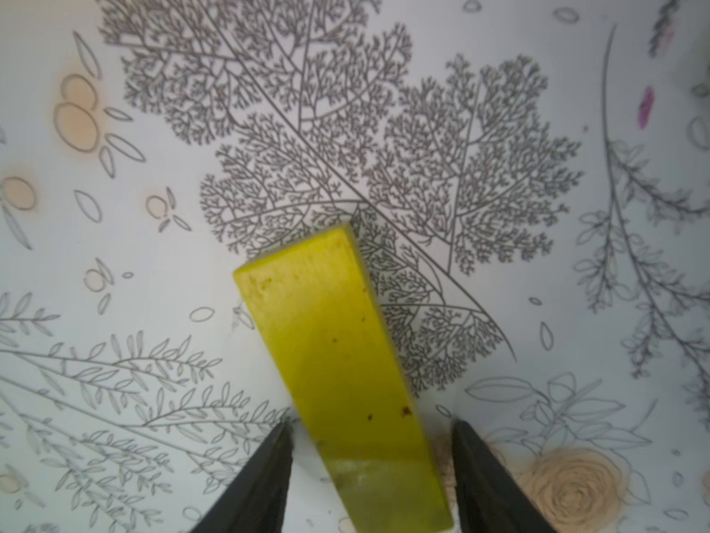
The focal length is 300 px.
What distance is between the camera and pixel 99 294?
8.7 centimetres

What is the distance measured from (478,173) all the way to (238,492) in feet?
0.294

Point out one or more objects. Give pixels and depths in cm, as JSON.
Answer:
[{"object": "yellow-green block", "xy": [342, 369], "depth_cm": 7.4}]

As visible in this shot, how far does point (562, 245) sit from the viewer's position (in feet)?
0.253

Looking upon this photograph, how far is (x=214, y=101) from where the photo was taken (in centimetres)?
7.3

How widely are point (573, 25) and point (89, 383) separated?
0.516 ft

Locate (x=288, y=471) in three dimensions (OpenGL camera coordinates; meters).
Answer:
(-0.020, -0.058, -0.091)

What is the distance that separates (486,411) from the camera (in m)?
0.091

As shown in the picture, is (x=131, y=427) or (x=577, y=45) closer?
(x=577, y=45)

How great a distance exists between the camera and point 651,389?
3.41 inches

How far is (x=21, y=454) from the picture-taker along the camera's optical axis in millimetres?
103

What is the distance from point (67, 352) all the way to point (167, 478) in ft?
0.162

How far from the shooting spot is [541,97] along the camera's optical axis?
6.9 cm

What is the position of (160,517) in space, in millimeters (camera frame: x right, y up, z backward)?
(-68, -82, -107)

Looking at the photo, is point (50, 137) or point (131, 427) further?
point (131, 427)

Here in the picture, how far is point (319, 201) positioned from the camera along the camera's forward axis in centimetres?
7.7

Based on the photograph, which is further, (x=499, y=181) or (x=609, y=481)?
(x=609, y=481)

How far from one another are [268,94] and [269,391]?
7.7 cm
